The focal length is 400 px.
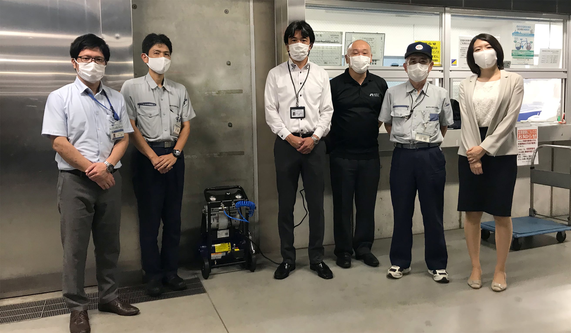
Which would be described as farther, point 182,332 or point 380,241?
point 380,241

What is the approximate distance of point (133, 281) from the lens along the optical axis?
3391 mm

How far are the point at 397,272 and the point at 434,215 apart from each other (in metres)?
0.56

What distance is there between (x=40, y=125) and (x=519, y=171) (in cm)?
534

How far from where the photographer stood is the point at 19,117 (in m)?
3.04

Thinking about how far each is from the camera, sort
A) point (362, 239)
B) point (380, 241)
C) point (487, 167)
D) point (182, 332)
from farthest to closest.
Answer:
point (380, 241)
point (362, 239)
point (487, 167)
point (182, 332)

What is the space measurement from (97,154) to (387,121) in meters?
2.32

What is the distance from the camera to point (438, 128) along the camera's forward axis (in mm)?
3223

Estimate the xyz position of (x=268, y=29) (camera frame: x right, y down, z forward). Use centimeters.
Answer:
(-16, -135, 397)

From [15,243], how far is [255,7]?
2.91 m

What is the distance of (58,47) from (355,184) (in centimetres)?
268

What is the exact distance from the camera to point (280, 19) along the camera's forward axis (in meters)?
3.83

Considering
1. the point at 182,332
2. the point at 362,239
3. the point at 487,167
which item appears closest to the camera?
the point at 182,332

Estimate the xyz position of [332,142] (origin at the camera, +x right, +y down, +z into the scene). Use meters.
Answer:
(0.43, -0.22, 3.70)

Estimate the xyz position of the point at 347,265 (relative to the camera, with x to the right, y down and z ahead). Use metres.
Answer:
(0.55, 0.89, 3.60)

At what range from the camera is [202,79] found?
12.5ft

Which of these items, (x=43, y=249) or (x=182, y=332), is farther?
(x=43, y=249)

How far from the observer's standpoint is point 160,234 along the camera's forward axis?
3.65 m

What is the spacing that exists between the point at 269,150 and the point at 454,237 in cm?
235

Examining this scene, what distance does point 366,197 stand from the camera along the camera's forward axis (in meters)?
3.67

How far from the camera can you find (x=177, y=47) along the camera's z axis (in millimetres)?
3695

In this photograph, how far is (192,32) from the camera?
3.74 metres

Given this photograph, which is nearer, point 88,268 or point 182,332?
point 182,332
